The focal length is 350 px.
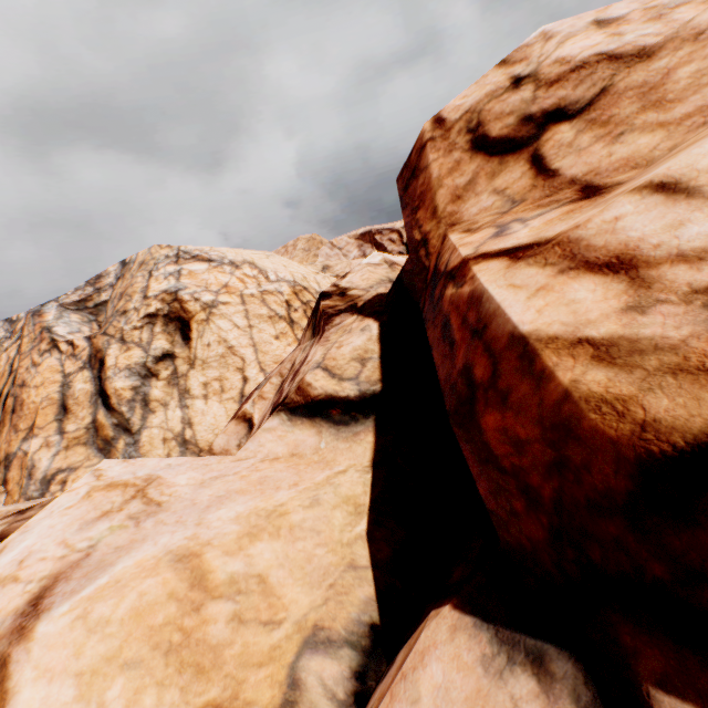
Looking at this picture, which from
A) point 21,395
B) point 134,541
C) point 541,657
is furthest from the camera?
point 21,395

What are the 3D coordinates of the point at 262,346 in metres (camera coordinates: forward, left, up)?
(15.77, 4.07, 0.32)

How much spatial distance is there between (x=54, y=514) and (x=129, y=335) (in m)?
12.5

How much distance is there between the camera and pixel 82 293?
1923cm

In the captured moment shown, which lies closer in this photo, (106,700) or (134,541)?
(106,700)

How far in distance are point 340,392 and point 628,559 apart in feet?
13.2

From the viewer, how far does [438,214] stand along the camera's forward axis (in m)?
4.82

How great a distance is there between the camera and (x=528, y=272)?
7.86ft

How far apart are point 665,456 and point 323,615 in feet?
10.2

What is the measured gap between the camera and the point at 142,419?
14.1m

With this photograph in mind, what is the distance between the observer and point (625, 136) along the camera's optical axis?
3.25m

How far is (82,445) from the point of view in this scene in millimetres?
13641

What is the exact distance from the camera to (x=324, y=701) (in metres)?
2.84

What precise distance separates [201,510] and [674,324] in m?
4.55

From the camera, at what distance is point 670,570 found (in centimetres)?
160

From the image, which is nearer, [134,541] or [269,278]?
[134,541]

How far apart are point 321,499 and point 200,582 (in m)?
1.40

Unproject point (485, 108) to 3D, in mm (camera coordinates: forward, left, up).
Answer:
(4633, -1716, 3207)

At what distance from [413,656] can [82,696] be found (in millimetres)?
2550

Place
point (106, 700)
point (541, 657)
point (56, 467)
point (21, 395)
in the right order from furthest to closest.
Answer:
point (21, 395) → point (56, 467) → point (106, 700) → point (541, 657)

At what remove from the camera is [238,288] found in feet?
54.4

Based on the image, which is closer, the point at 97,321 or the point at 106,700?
the point at 106,700

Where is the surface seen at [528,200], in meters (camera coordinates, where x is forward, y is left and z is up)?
(3.79, -1.86, 1.64)
